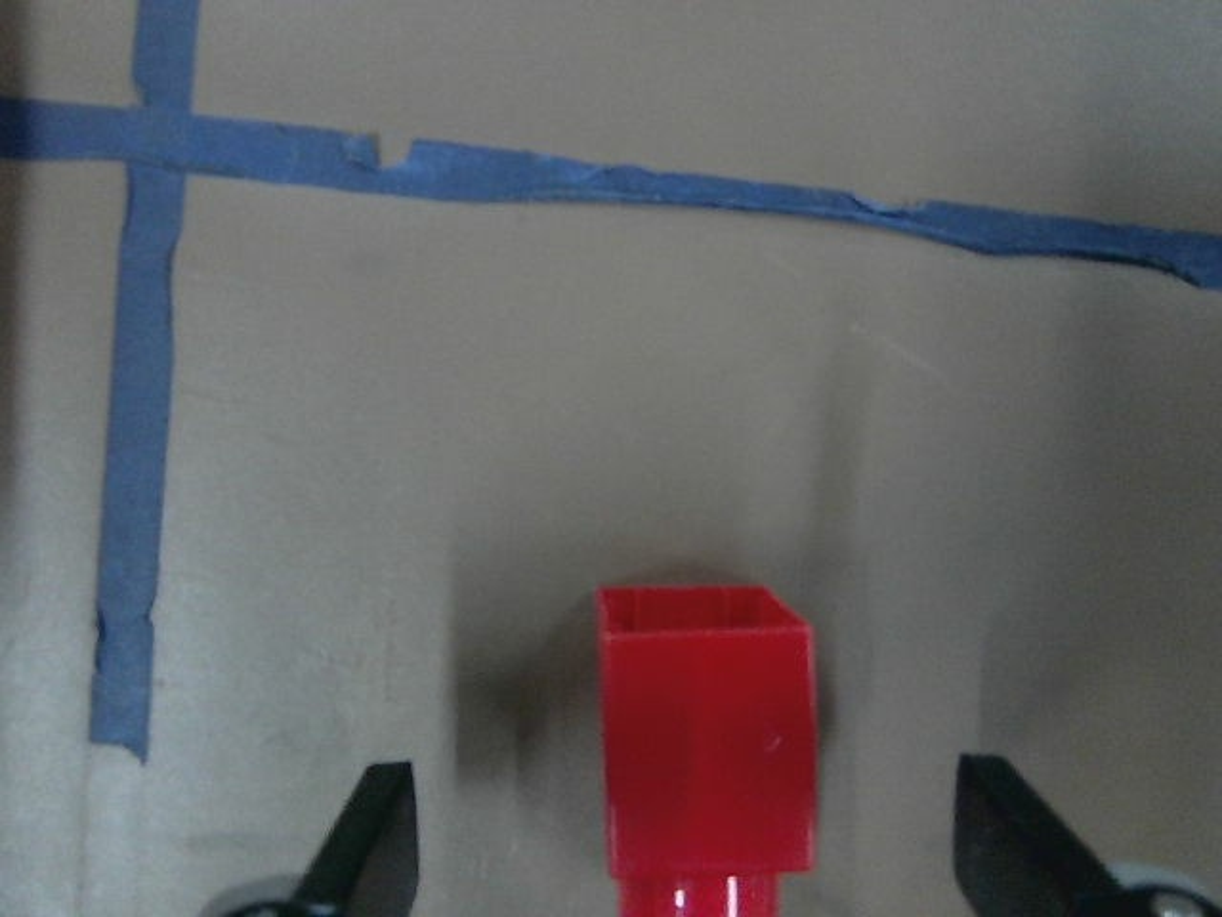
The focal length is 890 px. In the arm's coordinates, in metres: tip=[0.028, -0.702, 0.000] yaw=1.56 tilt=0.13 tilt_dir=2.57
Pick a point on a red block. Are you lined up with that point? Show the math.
Red block: pixel (707, 663)
Spot straight below the gripper: (680, 780)
Error right in the picture: about 0.000 m
Error up in the picture: about 0.029 m
Picture right, in the arm's axes = (cos(yaw), sin(yaw)) = (cos(1.56), sin(1.56)) = (0.011, 1.000)
Picture up, in the arm's axes = (-sin(yaw), cos(yaw)) = (-1.000, 0.011)
Move = error right * picture right + error up * picture up = 0.000 * (0.011, 1.000) + 0.029 * (-1.000, 0.011) = (-0.029, 0.000) m
Target = tip + move = (0.028, -0.702) + (-0.029, 0.000) = (-0.001, -0.702) m
Distance to move = sqrt((-0.029)^2 + 0.000^2) = 0.029 m
Lined up (within 0.02 m)? 0.029 >= 0.02, so no
